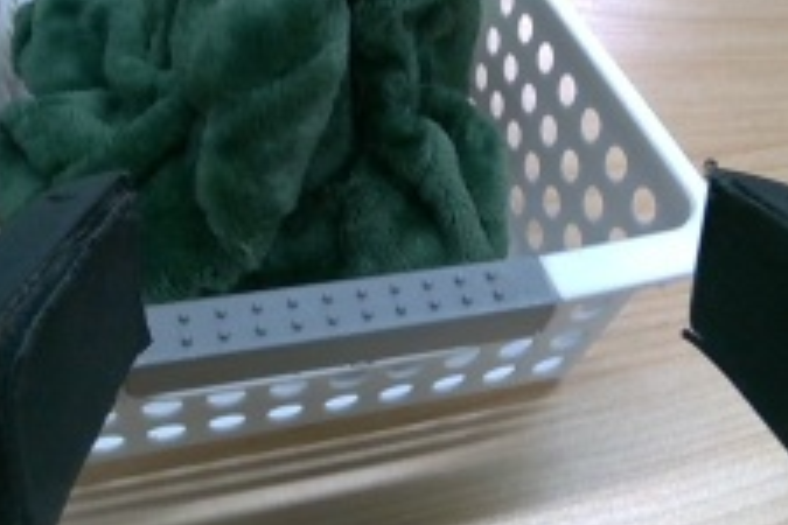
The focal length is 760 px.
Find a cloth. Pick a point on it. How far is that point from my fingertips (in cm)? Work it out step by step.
Where the fingertips would meet: at (404, 222), depth ≈ 11.4 cm
Cloth: at (243, 57), depth ≈ 16.5 cm
Forward = object depth − fingertip depth = 16.5 − 11.4 = 5.1 cm
Right of the fingertips ≈ -3.1 cm
Down from the fingertips ≈ -3.2 cm
Straight-line distance = √(forward² + right² + down²) = √(5.1² + (-3.1)² + (-3.2)²) = 6.8 cm
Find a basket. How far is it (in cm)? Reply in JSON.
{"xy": [330, 351], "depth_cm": 13.8}
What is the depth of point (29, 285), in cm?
7.1
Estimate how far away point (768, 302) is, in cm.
8.5
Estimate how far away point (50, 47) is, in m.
0.24
